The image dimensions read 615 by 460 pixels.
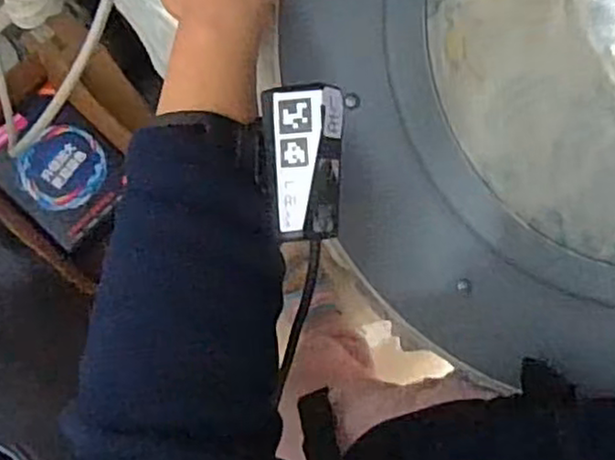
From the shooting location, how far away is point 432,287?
0.43m

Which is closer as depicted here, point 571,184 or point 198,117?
point 198,117

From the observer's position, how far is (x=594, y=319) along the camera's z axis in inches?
17.05

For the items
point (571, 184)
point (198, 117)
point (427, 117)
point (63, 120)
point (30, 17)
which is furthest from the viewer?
point (63, 120)

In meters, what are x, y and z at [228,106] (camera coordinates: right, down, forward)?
(-0.036, -0.057, 0.320)

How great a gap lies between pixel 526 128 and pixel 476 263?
103 mm

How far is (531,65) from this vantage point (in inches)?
17.88

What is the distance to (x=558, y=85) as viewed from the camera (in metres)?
0.46

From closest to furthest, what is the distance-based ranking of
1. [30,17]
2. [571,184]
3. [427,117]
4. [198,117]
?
1. [198,117]
2. [427,117]
3. [571,184]
4. [30,17]

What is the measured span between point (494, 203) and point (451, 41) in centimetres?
10.9

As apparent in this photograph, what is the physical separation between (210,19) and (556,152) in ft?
0.84

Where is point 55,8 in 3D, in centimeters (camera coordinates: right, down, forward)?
(-23.2, -20.4, 63.4)

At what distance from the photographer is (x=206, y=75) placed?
1.049 feet

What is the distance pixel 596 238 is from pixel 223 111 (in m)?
0.28

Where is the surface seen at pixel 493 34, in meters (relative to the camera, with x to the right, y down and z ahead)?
(0.121, -0.127, 0.448)

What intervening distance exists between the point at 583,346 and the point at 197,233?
260mm

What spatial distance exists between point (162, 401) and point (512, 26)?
12.66 inches

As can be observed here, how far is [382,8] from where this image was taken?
0.42 m

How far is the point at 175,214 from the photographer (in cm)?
31.5

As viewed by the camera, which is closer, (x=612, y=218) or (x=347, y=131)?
(x=347, y=131)

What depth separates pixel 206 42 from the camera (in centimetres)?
32.4

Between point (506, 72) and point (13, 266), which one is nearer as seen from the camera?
point (506, 72)

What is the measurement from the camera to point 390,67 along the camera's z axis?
417 millimetres
